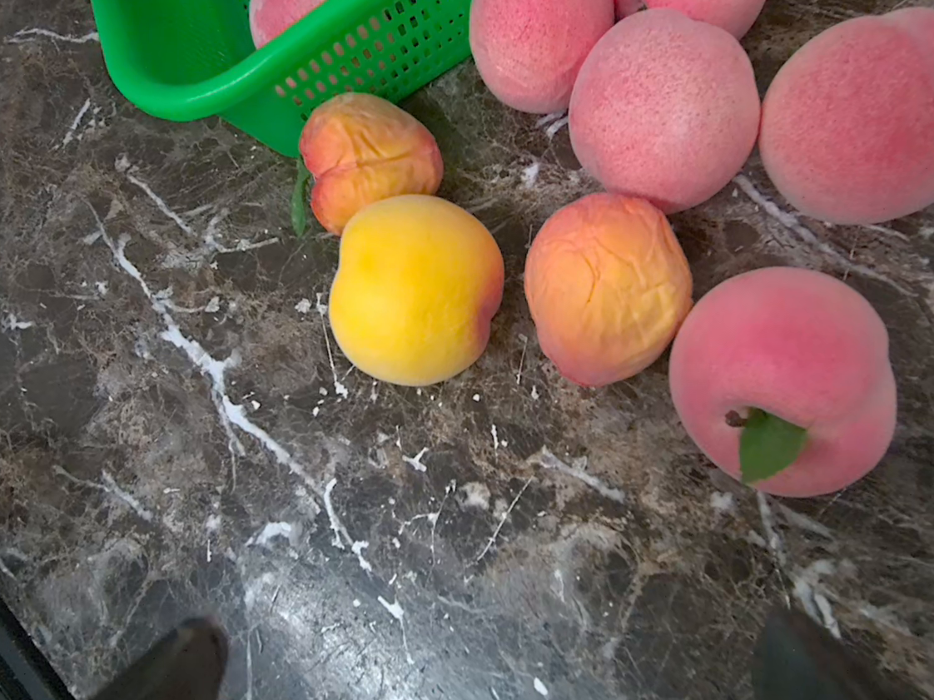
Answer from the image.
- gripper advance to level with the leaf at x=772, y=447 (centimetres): 8.0
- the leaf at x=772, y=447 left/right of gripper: right
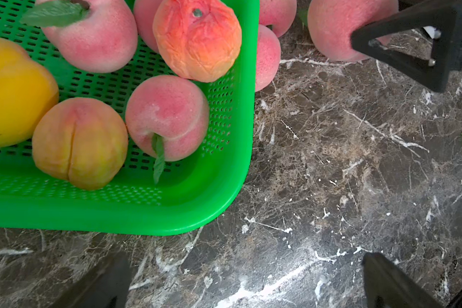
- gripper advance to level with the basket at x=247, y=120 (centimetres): 12.6
